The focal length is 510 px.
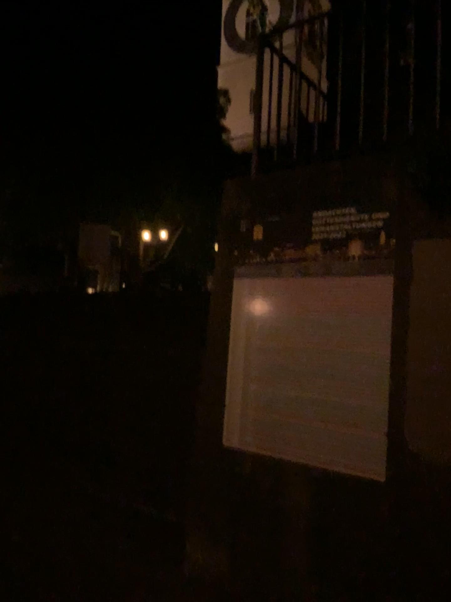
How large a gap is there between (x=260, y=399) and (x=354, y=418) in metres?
0.53

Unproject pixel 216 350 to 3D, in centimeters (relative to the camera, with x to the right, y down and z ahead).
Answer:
(-5, 32, 291)

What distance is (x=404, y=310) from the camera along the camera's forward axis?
2.27 m

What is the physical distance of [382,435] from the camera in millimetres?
2281

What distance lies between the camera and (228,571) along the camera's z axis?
107 inches

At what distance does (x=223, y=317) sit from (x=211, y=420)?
0.59 metres

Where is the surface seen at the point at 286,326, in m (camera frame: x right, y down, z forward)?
(0.32, 0.17, 2.63)

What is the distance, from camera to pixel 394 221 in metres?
2.34

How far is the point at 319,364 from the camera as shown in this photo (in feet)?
8.20

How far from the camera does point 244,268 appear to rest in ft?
9.27

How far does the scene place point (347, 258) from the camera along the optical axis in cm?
246

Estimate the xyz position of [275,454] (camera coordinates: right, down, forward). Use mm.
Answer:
(259, 822, 2611)

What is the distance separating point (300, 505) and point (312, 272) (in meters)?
1.15

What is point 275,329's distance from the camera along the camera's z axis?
2.67 metres

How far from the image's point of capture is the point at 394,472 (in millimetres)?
2234
